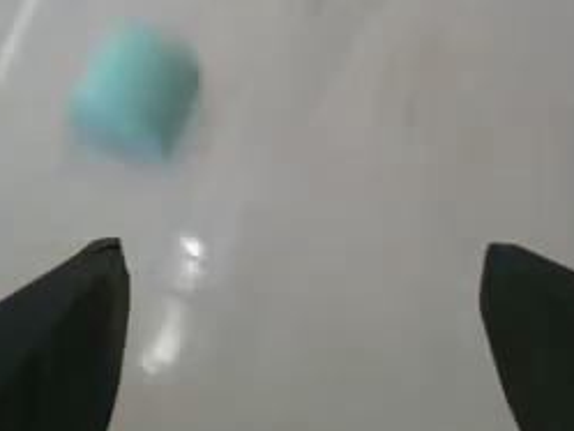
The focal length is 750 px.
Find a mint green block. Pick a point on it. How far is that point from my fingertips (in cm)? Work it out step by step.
Where the fingertips would meet: pixel (311, 273), depth ≈ 11.0 cm
Mint green block: pixel (132, 97), depth ≈ 24.1 cm
Ahead = object depth − fingertip depth = 24.1 − 11.0 = 13.1 cm
Right of the fingertips ≈ -4.5 cm
Down from the fingertips ≈ -3.4 cm
Distance = √(ahead² + right² + down²) = √(13.1² + (-4.5)² + (-3.4)²) = 14.3 cm
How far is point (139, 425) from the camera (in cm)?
21.9
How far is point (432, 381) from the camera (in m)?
0.243
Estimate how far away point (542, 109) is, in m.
0.279
